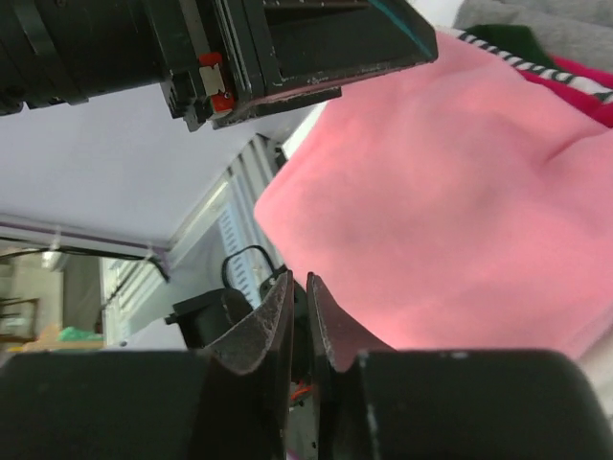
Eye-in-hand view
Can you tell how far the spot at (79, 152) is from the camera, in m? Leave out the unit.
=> 0.481
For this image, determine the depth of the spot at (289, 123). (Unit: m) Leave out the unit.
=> 0.531
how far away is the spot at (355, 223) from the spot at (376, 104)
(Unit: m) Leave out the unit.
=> 0.086
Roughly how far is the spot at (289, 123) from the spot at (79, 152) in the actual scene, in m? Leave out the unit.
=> 0.279
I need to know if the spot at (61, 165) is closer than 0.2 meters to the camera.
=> no
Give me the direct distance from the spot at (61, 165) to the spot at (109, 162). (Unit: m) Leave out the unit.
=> 0.057
